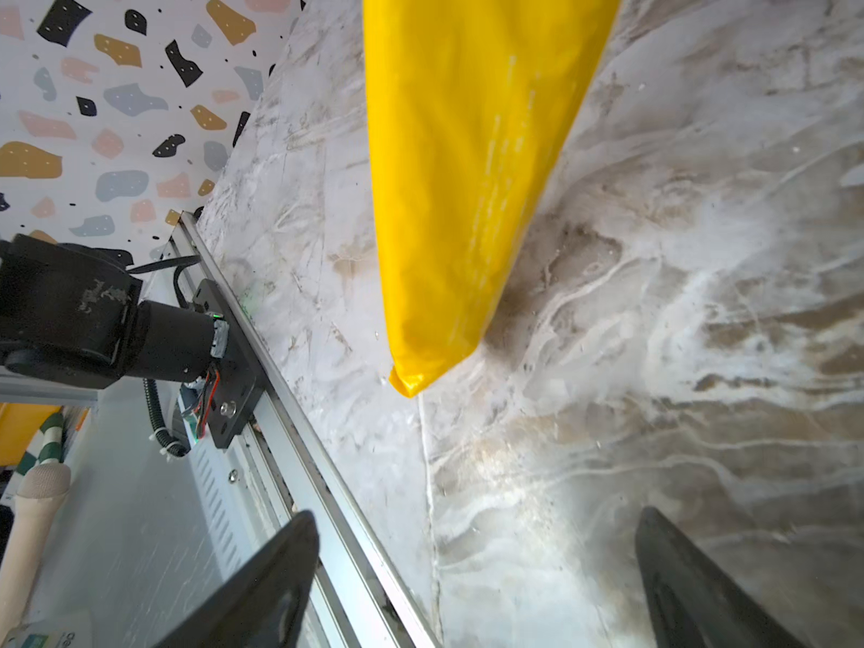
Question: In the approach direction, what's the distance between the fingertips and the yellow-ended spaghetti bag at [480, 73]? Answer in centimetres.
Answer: ~4.5 centimetres.

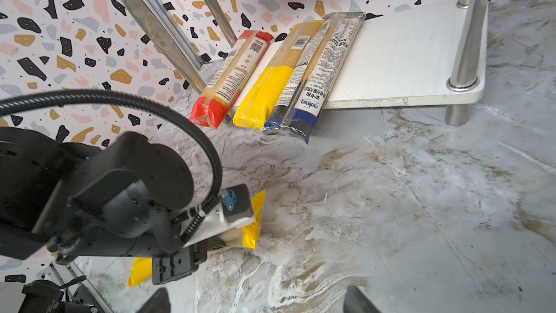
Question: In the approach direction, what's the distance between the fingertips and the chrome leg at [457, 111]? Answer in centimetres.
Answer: ~24.5 centimetres.

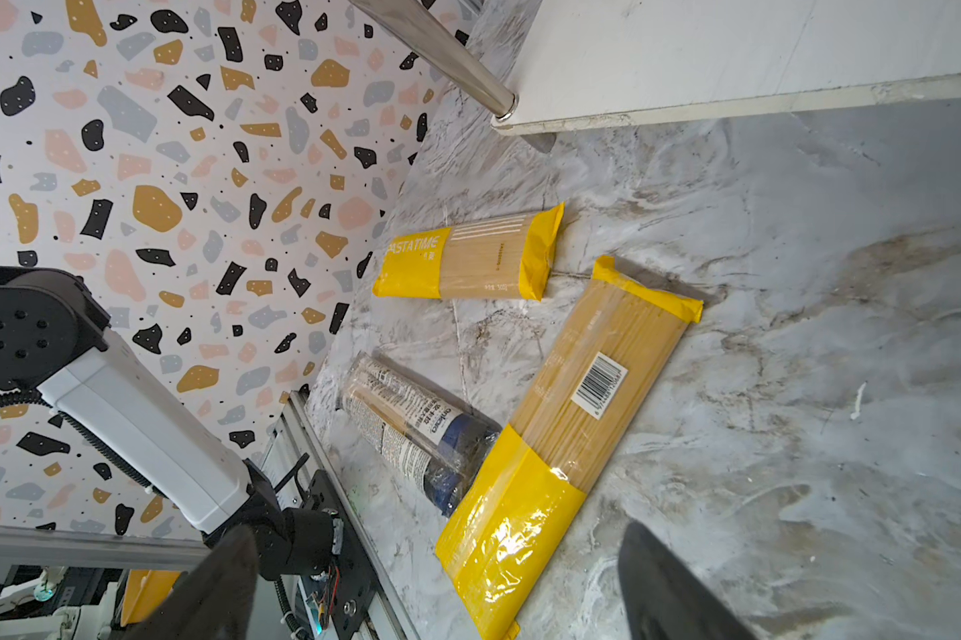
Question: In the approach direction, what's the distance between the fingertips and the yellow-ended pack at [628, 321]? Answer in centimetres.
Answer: ~21.0 centimetres.

